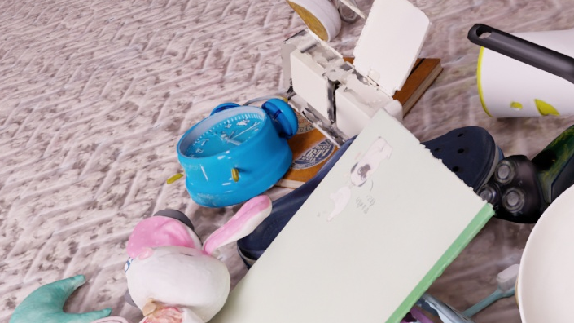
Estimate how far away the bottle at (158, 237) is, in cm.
71.9
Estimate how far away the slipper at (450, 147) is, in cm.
65.1
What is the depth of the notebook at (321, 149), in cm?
84.1
